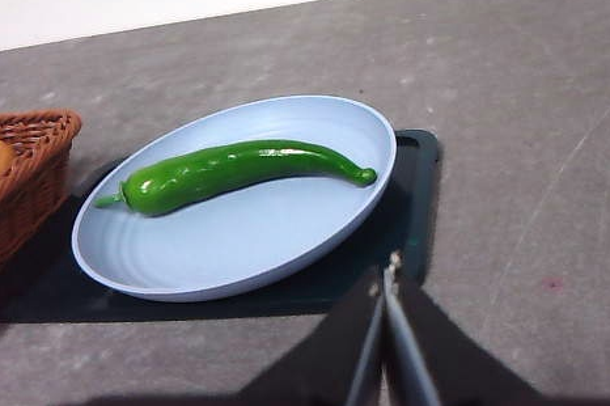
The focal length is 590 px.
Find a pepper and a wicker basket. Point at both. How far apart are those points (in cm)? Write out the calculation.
Pepper: pixel (224, 172), depth ≈ 38.6 cm
Wicker basket: pixel (3, 190), depth ≈ 34.9 cm
Difference in the image plane ≈ 12.0 cm
Depth difference = 38.6 - 34.9 = 3.7 cm
Straight-line distance = sqrt(difference in the image plane^2 + depth difference^2) = sqrt(12.0^2 + 3.7^2) = 12.6 cm
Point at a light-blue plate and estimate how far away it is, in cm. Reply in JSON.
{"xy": [242, 242], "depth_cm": 35.2}
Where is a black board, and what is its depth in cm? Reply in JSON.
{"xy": [412, 198], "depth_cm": 36.1}
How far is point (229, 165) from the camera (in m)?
0.386
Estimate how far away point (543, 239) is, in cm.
31.2
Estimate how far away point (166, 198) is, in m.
0.379
